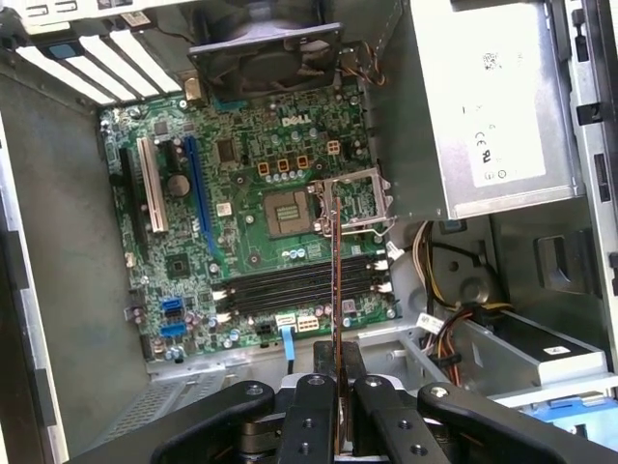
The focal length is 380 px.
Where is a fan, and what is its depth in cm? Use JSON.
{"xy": [263, 52], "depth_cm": 23.7}
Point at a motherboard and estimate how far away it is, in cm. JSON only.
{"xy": [226, 188], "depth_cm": 35.7}
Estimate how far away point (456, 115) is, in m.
0.217
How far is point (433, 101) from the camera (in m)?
0.217
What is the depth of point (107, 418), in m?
0.291
